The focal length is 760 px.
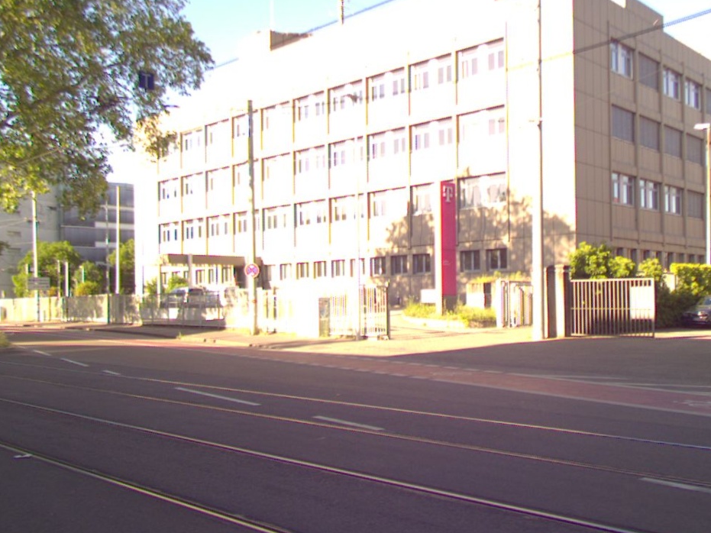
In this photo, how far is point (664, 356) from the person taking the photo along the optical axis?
60.9 ft

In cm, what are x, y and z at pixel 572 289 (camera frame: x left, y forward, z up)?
(-754, 2595, -79)

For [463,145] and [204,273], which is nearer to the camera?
[463,145]

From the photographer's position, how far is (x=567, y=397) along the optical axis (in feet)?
37.4

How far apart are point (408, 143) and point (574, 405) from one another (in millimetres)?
50579

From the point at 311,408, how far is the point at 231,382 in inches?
174

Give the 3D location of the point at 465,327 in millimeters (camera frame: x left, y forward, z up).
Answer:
(-4780, 32558, -2531)

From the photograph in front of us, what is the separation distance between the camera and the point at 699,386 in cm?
1305

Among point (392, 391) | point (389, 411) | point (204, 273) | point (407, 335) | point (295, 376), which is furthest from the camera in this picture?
point (204, 273)

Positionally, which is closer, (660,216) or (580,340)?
(580,340)

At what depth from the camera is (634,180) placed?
5569cm

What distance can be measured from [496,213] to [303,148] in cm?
2190

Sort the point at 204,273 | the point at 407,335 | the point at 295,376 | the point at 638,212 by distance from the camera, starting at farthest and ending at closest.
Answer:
the point at 204,273, the point at 638,212, the point at 407,335, the point at 295,376

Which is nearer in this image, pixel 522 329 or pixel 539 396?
pixel 539 396

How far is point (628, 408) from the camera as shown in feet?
33.4

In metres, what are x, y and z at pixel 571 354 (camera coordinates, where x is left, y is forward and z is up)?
(-5.84, 20.17, -2.31)

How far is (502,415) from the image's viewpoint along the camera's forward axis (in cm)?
972

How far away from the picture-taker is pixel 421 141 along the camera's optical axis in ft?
194

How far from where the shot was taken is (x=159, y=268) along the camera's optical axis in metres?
70.6

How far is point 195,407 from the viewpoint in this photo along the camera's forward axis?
11.1 m

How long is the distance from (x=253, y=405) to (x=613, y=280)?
19192 millimetres

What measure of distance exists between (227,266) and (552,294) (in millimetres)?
48263

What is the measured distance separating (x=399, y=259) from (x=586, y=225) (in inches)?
623
